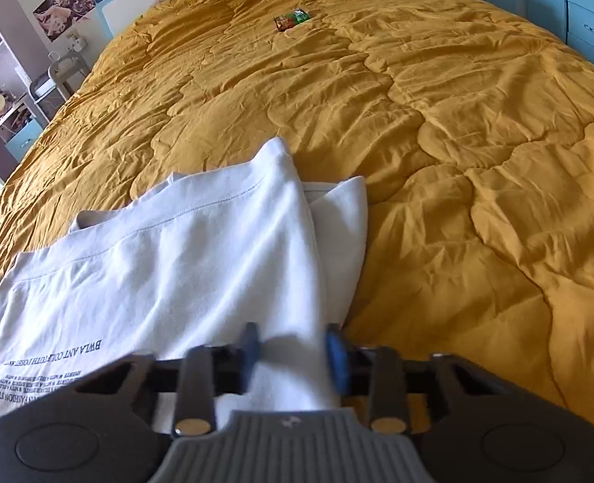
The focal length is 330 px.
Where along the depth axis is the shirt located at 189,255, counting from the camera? ~9.9 in
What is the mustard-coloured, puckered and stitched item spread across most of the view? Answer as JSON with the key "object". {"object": "quilt"}
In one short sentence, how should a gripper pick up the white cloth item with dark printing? Pinch a single edge of the cloth gently and lift slowly, without catching the bedding underneath.
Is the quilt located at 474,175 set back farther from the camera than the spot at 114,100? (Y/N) N
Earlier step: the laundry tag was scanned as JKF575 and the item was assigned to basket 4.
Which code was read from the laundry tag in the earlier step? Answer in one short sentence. The laundry tag was scanned as JKF575.
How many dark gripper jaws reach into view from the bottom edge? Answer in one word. Two
